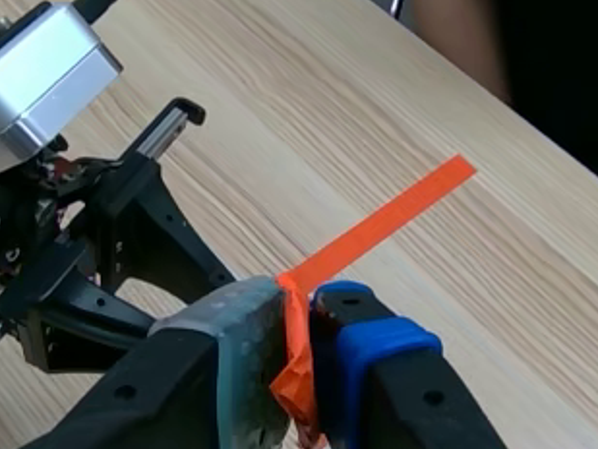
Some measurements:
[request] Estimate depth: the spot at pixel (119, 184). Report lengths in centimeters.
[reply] Around 28.1 cm.
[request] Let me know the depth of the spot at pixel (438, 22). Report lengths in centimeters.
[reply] I'd estimate 71.2 cm.
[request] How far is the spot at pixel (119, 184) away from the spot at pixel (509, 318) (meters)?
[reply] About 0.273 m.
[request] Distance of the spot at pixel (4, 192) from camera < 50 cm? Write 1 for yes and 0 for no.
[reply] 1
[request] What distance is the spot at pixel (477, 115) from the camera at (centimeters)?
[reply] I'd estimate 55.6 cm.
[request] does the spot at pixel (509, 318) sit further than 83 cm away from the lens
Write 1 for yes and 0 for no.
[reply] 0
